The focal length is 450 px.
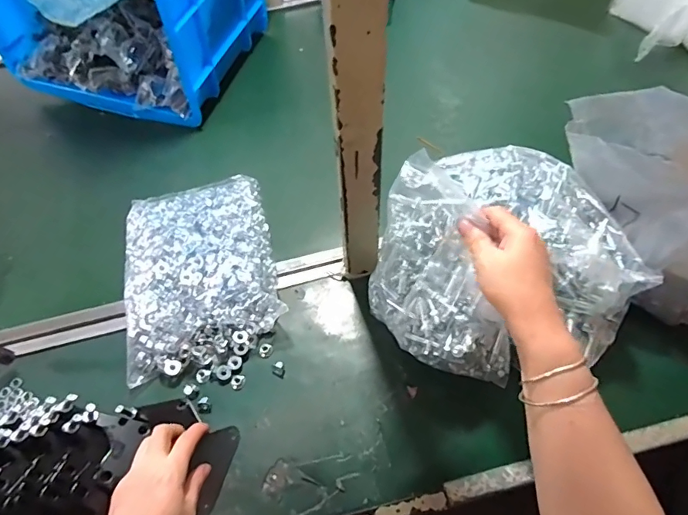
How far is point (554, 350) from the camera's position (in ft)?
1.154

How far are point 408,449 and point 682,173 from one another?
38.2 cm

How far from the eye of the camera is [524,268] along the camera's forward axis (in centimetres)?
37.8

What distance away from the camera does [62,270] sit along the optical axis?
0.660m

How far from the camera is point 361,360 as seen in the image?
533 mm

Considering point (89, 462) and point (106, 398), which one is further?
point (106, 398)

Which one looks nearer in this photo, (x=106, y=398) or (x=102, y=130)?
(x=106, y=398)

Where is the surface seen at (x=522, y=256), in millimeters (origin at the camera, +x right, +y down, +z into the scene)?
(150, -1, 381)

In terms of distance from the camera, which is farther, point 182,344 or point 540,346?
point 182,344

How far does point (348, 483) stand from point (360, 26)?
41.8 centimetres

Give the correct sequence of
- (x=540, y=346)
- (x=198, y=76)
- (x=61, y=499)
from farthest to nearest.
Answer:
(x=198, y=76) > (x=61, y=499) > (x=540, y=346)

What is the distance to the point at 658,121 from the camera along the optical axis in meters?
0.468

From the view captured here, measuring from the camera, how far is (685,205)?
432 mm

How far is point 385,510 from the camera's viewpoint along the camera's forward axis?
44.9 centimetres

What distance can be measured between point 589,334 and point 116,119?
31.56 inches

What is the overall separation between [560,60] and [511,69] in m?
0.085

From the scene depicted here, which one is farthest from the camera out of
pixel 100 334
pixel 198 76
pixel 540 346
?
pixel 198 76

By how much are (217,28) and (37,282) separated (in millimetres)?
484

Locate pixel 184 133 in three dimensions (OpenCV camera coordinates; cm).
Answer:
(-26.7, -20.8, 74.8)

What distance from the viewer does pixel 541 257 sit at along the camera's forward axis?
1.248ft

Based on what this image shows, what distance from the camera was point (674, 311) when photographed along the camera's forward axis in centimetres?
51.9

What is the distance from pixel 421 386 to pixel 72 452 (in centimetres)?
37.6

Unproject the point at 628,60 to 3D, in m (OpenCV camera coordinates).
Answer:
(0.512, -0.356, 0.823)
